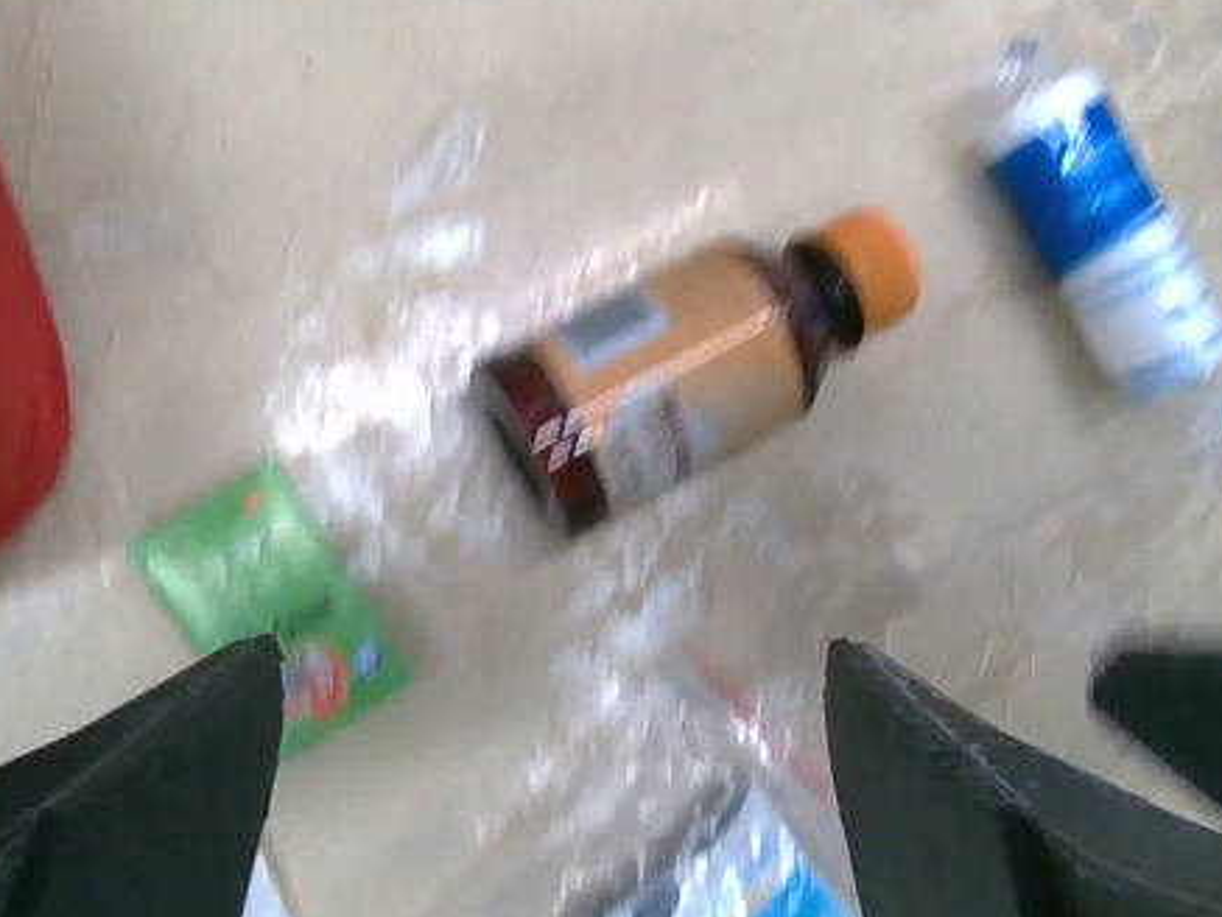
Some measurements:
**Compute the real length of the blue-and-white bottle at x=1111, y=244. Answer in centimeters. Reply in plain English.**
From one end to the other, the blue-and-white bottle at x=1111, y=244 is roughly 11.9 cm.

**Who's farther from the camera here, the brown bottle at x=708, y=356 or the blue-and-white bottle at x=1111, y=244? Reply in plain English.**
Seen from the camera, of the brown bottle at x=708, y=356 and the blue-and-white bottle at x=1111, y=244 the further one is the blue-and-white bottle.

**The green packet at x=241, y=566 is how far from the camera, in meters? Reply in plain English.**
The depth of the green packet at x=241, y=566 is 0.228 m.

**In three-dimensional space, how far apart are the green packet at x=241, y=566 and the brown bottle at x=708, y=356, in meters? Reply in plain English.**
The green packet at x=241, y=566 and the brown bottle at x=708, y=356 are 0.107 m apart.

